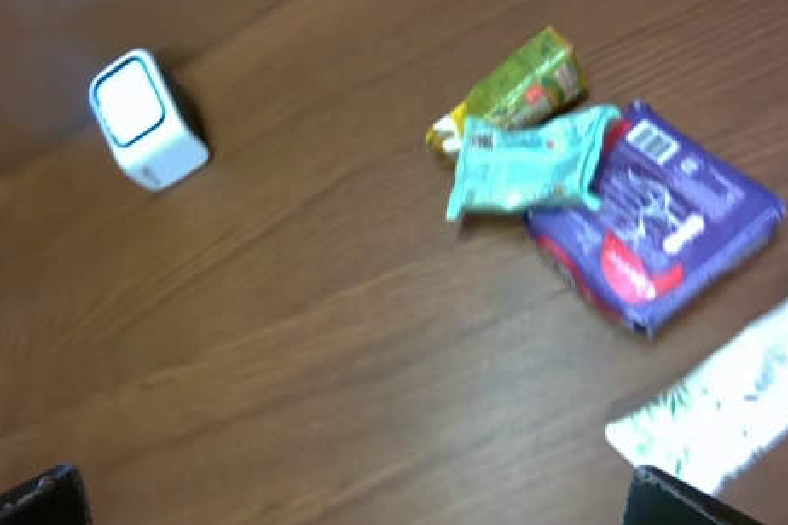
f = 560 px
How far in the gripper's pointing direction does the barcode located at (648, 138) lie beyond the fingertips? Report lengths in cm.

33.6 cm

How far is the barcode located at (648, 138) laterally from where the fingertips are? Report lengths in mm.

right: 210 mm

